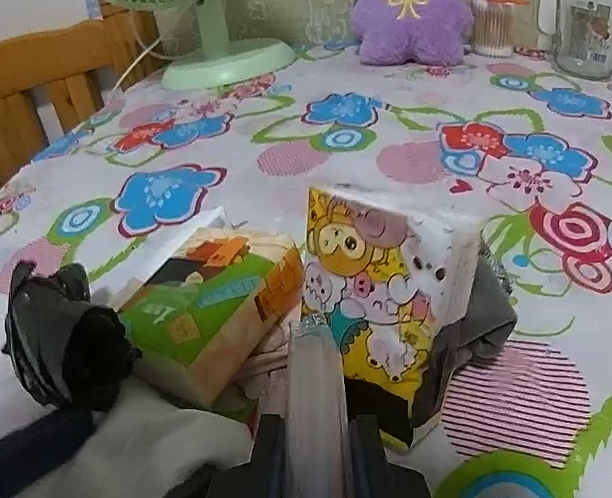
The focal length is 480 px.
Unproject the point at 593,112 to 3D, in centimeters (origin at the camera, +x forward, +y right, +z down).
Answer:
(36.3, 25.7, -13.2)

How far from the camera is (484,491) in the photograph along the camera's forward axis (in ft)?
0.419

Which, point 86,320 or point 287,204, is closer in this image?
point 86,320

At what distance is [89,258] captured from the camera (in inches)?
10.49

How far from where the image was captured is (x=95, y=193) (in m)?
0.337

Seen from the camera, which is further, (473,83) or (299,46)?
(299,46)

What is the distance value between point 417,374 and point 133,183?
0.908ft

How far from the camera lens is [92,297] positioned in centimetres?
23.6

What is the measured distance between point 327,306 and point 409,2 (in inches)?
17.64

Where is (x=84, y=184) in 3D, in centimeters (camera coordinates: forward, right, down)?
(35.2, -17.7, -5.6)

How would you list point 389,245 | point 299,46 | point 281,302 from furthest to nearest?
1. point 299,46
2. point 281,302
3. point 389,245

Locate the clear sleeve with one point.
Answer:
(317, 476)

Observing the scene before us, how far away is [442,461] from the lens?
5.49 inches

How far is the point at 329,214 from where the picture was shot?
13.5 cm

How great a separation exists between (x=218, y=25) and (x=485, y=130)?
0.363 m

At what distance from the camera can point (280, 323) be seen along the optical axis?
0.184 metres

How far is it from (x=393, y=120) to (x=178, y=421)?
0.298 m

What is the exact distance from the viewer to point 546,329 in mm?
177
